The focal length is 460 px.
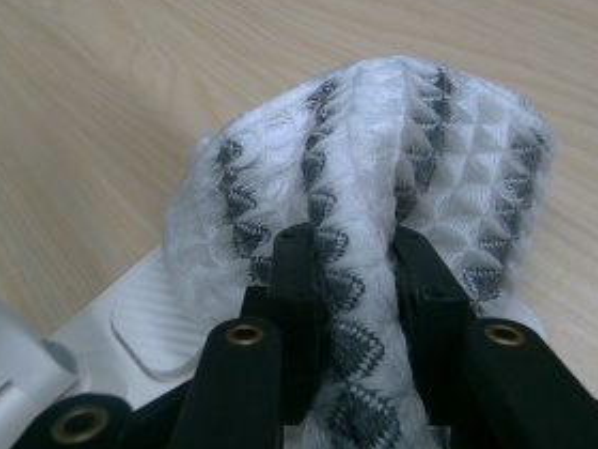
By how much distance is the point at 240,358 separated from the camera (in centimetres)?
6.3

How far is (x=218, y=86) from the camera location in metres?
0.238

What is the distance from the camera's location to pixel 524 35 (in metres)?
0.227

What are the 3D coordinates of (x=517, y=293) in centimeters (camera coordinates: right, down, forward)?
(7.5, 2.4, 15.7)

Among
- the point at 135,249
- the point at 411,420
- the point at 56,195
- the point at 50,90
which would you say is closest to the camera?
the point at 411,420

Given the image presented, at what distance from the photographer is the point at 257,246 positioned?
0.102m

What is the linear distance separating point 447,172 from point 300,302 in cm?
5.0

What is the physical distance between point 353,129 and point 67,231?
156mm

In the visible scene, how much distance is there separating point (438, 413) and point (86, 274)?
0.511ft

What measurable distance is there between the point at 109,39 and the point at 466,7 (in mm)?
203

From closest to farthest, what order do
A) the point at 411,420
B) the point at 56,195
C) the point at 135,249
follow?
the point at 411,420 → the point at 135,249 → the point at 56,195

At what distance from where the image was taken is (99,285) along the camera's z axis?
0.599 ft

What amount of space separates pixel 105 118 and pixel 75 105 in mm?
24

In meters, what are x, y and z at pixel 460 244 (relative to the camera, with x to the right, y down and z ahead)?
(0.036, 0.005, 0.103)

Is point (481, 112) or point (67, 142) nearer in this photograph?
point (481, 112)

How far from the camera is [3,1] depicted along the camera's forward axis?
324 millimetres

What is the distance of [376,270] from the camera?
0.076 metres

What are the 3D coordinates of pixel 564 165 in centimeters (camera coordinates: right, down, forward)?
(10.6, -2.3, 18.3)

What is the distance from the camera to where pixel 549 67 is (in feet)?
0.698

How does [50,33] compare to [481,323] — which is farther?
[50,33]

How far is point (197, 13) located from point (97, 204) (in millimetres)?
140

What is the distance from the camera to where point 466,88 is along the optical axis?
10.7cm

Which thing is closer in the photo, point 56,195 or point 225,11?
point 56,195
